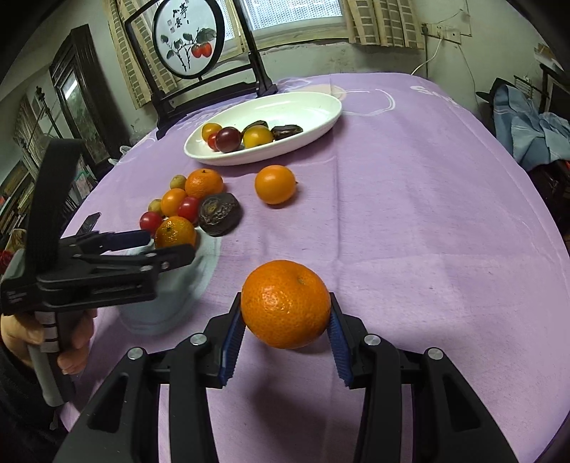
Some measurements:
Judging by the image, how wide do you think the mandarin is? Approximately 42 millimeters
